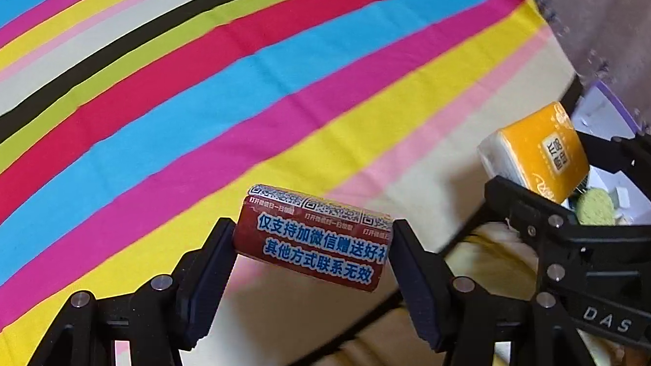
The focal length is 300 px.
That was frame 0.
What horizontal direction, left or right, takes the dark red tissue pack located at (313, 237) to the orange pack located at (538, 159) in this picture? Right.
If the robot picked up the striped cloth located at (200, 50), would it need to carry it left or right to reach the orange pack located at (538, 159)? Right.
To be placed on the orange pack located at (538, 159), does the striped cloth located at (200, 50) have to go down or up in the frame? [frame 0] Down.
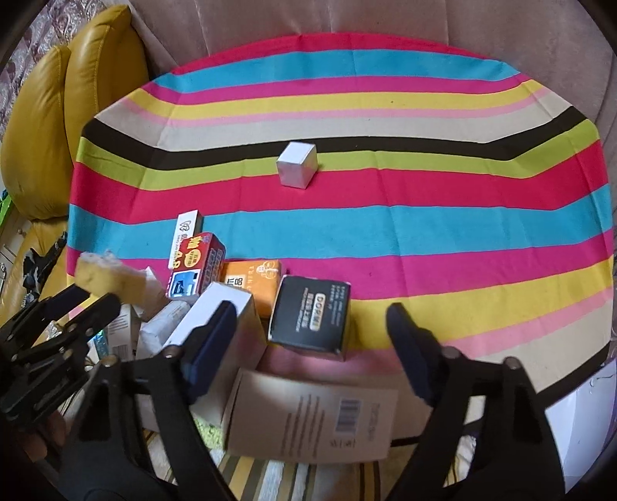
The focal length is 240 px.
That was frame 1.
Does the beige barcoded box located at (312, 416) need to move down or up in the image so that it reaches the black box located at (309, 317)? Up.
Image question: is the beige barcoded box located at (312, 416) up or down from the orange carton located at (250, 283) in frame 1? Down.
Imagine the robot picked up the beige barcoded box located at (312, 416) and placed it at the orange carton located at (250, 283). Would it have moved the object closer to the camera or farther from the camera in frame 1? Farther.
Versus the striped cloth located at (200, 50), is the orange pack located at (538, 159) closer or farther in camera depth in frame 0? Closer.
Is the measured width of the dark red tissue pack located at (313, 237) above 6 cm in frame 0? No.
